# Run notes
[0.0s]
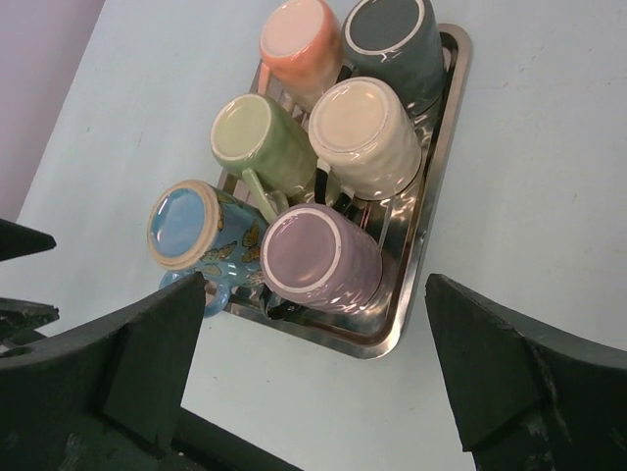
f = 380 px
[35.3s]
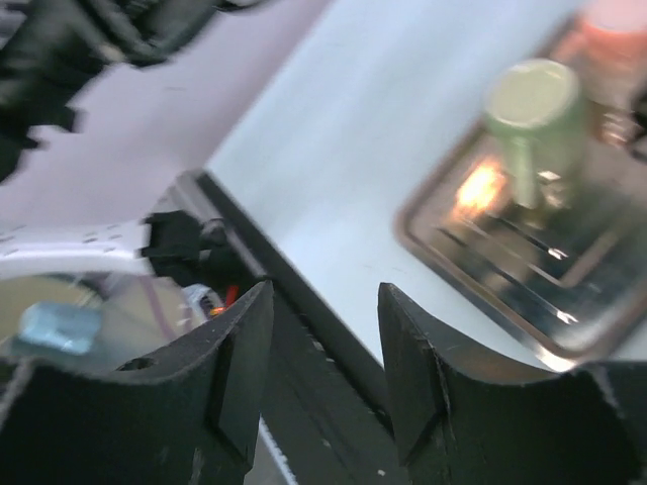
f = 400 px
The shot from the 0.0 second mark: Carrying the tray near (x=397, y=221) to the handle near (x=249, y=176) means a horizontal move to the left in the frame.
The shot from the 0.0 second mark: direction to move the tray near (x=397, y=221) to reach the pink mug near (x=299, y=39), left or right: left
